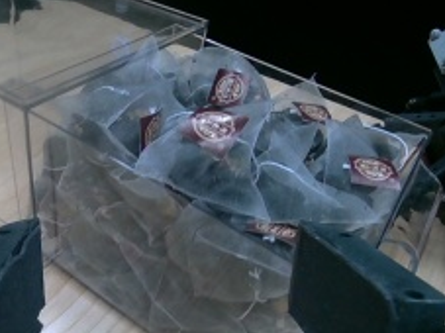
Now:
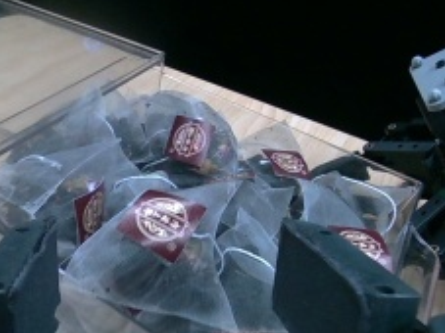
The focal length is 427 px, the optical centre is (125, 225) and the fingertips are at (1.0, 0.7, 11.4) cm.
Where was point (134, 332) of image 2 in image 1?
[188, 213]
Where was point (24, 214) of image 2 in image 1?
[98, 129]
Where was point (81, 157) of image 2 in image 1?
[143, 89]
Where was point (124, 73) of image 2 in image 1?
[173, 34]
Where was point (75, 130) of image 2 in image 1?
[133, 78]
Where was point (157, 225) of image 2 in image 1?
[210, 130]
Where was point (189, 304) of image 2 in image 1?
[232, 199]
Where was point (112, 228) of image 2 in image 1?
[172, 133]
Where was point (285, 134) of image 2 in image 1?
[311, 91]
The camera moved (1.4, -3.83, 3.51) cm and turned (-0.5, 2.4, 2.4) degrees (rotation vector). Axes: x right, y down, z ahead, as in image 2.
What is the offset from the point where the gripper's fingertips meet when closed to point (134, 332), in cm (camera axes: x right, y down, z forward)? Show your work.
In image 1: (188, 213)
Lens distortion: small
Corrected for the turn = (188, 213) rotated by (0.5, -2.4, -2.4) degrees = (169, 207)
Shift in y = 207 - 332 = -125 px
Pixels from centre = 207 - 225 = -18 px
Depth = (focal length * move down - pixels from centre * move ahead) / shift = (427 * (-3.83) - (-18) * 3.51) / (-125) = (-1635.41 - (-63.18)) / (-125) = -1572.23 / (-125) = 12.6 cm
Right of the camera = (x - centre x) * depth / focal length = (134 - 125) * 12.6 / 427 = 0.3 cm
Down from the camera = (y - centre y) * depth / focal length = (332 - 225) * 12.6 / 427 = 3.2 cm
Offset = (right, down, depth) - fingertips = (0.3, 3.2, 12.6) - (1.0, 0.7, 11.4) = (-0.7, 2.5, 1.2) cm
Between the fingers? no
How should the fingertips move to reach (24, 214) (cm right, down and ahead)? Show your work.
In image 1: (98, 129)
Lens distortion: small
Corrected for the turn = (98, 129) rotated by (0.5, -2.4, -2.4) degrees = (76, 126)
Shift in y = 126 - 214 = -88 px
Pixels from centre = 126 - 225 = -99 px
Depth = (focal length * move down - pixels from centre * move ahead) / shift = (427 * (-3.83) - (-99) * 3.51) / (-88) = (-1635.41 - (-347.49)) / (-88) = -1287.92 / (-88) = 14.6 cm
Right of the camera = (x - centre x) * depth / focal length = (24 - 125) * 14.6 / 427 = -3.5 cm
Down from the camera = (y - centre y) * depth / focal length = (214 - 225) * 14.6 / 427 = -0.4 cm
Offset = (right, down, depth) - fingertips = (-3.5, -0.4, 14.6) - (1.0, 0.7, 11.4) = (-4.5, -1.1, 3.2) cm
Between the fingers? no
